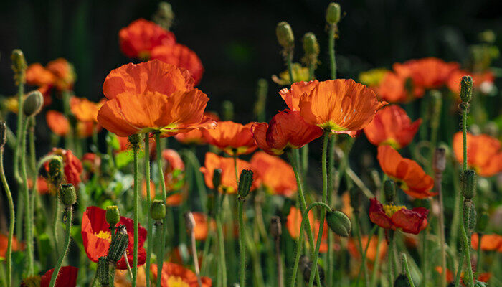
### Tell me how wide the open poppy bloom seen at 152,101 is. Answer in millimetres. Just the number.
63

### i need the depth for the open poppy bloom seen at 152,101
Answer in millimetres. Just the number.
479

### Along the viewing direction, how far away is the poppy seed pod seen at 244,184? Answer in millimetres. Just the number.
514

